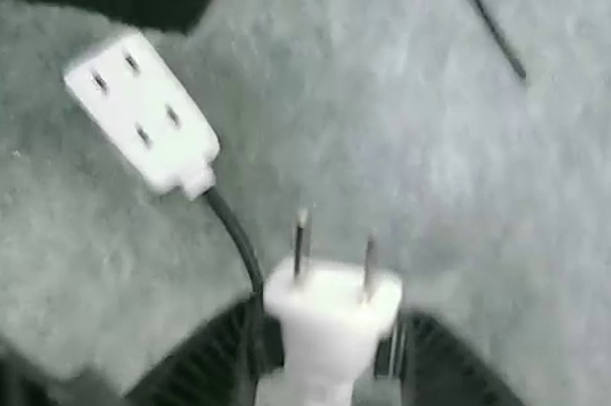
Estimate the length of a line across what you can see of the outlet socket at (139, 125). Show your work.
Physical size ~ 3.0 cm
Opposite edges: (115, 145), (184, 90)
Size in pixels = sqrt((184 - 115)**2 + (145 - 90)**2) = 88 px
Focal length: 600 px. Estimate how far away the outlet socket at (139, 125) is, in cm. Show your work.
Depth = focal length * physical size / size in pixels = 600 * 3.0 / 88 = 20.5 cm
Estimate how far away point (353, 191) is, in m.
0.247
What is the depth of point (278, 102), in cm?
23.7
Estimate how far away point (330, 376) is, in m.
0.113
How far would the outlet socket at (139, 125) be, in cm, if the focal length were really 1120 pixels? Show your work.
Depth = focal length * physical size / size in pixels = 1120 * 3.0 / 88 = 38.2 cm
